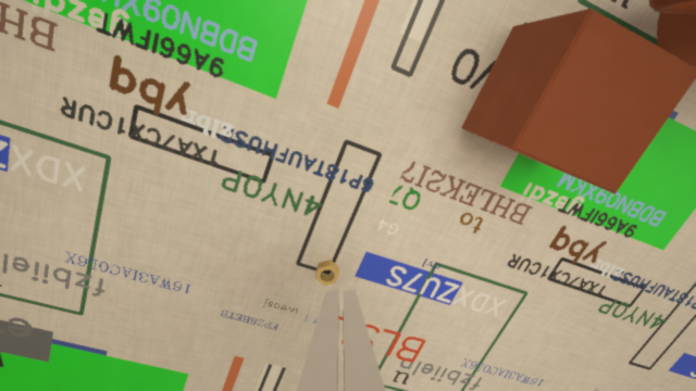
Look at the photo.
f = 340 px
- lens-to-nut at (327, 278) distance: 21 cm
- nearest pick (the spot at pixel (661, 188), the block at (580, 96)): the block at (580, 96)
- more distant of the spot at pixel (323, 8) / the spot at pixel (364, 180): the spot at pixel (364, 180)
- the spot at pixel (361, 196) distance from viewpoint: 20 cm
